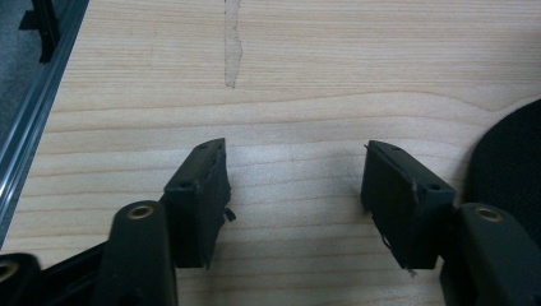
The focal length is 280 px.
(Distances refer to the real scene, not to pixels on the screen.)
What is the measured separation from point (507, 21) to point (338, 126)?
12.2 cm

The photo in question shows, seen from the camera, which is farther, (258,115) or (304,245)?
(258,115)

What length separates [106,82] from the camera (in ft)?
0.43

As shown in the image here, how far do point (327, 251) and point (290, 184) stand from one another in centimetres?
2.8

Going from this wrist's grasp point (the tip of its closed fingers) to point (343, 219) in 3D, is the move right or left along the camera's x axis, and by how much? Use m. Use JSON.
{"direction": "right", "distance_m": 0.018}

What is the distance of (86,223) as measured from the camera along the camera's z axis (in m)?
0.10

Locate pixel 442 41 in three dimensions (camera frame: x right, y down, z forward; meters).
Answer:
(0.090, -0.059, 0.145)

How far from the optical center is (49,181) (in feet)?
0.36

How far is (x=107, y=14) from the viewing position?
15.1 cm

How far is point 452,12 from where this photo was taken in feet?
0.51

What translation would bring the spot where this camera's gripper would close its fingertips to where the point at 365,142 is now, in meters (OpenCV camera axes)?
(0.031, -0.012, 0.005)

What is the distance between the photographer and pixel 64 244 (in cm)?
9.9

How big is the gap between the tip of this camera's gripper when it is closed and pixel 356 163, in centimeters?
2.6

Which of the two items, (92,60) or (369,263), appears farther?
(92,60)

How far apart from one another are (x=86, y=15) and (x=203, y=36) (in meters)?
0.07

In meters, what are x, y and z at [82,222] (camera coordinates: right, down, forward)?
(-0.070, 0.026, 0.103)

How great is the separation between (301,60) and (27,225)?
13.3cm

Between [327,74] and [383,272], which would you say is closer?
[383,272]

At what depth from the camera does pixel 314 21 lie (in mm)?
150

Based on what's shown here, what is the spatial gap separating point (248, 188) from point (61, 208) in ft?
0.23

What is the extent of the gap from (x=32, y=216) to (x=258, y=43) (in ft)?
0.40

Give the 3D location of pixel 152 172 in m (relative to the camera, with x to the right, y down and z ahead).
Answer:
(-0.048, 0.008, 0.111)

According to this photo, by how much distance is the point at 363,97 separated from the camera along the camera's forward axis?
0.13 metres

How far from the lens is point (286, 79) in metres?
0.13

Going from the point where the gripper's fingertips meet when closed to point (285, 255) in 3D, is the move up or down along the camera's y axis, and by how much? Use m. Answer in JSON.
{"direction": "down", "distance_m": 0.029}
